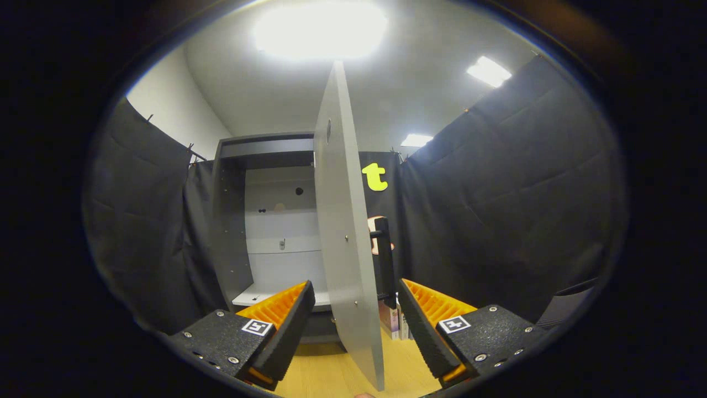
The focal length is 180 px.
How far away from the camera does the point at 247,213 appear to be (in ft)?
0.720

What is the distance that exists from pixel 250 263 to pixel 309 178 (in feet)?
0.540

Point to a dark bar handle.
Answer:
(384, 260)

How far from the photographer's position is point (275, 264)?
216 millimetres

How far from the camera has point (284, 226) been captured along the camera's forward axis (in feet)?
0.749

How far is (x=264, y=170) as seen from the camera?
9.28 inches

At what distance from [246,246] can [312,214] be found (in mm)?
109

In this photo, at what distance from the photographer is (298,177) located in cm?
24.7

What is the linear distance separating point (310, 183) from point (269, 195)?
0.061 meters

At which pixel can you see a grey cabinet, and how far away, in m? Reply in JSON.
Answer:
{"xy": [265, 221], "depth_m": 0.223}

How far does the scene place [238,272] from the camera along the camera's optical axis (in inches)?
6.76

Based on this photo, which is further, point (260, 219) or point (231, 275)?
point (260, 219)

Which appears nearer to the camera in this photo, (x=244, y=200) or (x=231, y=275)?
(x=231, y=275)

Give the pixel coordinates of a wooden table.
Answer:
(326, 373)

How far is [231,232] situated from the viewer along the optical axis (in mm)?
178

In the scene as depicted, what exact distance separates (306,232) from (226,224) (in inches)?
4.24

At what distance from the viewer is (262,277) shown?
20.7cm

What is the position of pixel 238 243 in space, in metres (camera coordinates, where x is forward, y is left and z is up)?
(0.189, 0.153, -0.054)

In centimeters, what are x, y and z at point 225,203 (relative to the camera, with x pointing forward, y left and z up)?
(16.9, 15.6, 0.3)
